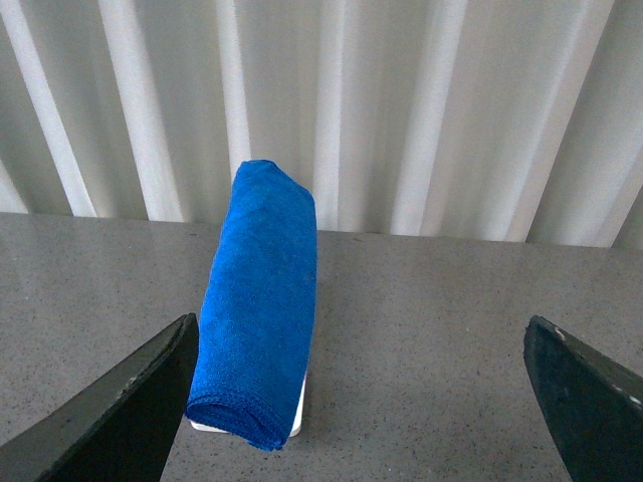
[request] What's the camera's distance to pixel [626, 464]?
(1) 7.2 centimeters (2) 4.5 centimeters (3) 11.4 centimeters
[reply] (1) 7.2 centimeters
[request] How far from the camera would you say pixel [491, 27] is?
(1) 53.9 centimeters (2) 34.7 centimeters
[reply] (1) 53.9 centimeters
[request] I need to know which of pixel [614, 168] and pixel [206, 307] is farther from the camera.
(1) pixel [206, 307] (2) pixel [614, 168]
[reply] (2) pixel [614, 168]
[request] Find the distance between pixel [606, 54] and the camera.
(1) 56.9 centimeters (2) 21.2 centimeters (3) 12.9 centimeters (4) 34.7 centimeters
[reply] (1) 56.9 centimeters
